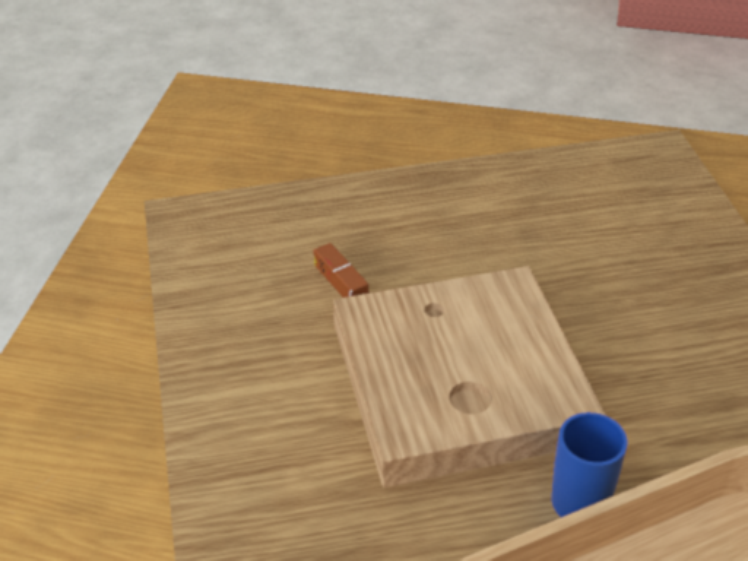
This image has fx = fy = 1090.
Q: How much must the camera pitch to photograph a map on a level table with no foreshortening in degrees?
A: 47
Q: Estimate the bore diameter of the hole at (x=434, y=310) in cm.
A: 1.4
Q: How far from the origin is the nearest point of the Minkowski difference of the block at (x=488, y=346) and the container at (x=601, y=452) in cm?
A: 2.0
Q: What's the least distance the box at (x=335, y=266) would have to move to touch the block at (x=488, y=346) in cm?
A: 1.3
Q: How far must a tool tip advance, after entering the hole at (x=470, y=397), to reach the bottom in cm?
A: 0.8
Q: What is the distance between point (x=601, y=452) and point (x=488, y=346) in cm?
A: 11.0
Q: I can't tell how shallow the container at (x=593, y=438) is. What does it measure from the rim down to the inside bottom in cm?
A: 5.5
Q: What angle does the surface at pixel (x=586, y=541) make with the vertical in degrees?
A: 0
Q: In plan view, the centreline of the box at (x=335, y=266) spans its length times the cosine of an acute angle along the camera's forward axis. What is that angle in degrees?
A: 32
